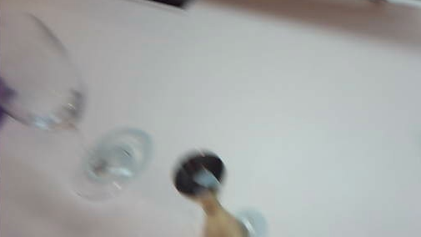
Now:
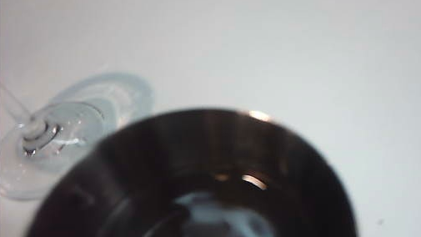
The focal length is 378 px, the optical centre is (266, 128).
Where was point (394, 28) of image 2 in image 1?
[270, 93]
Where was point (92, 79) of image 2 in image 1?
[115, 136]
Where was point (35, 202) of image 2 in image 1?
[107, 200]
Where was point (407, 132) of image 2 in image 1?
[277, 142]
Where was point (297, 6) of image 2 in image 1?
[220, 84]
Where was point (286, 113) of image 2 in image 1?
[223, 140]
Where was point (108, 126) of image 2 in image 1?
[133, 159]
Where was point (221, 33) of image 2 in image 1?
[182, 103]
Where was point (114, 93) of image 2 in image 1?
[130, 142]
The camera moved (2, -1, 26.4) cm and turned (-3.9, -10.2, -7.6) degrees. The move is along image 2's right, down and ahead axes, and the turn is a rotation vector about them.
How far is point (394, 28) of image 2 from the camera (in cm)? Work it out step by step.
Same point in image 1: (270, 93)
Lens distortion: small
Corrected for the turn = (270, 93) rotated by (3.9, 10.2, 7.6) degrees = (345, 71)
Disparity in x = 345 - 394 = -49 px
Pixels from centre = 345 - 266 = 79 px
Depth = (focal length * move right - pixels from centre * move ahead) / disparity = (378 * 2 - 79 * 26.4) / (-49) = (756 - 2085.6) / (-49) = -1329.6 / (-49) = 27.1 cm
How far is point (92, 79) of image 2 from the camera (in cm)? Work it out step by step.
Same point in image 1: (115, 136)
Lens distortion: small
Corrected for the turn = (115, 136) rotated by (3.9, 10.2, 7.6) degrees = (190, 96)
Disparity in x = 190 - 92 = 98 px
Pixels from centre = 190 - 266 = -76 px
Depth = (focal length * move right - pixels from centre * move ahead) / disparity = (378 * 2 - (-76) * 26.4) / 98 = (756 - (-2006.4)) / 98 = 2762.4 / 98 = 28.2 cm
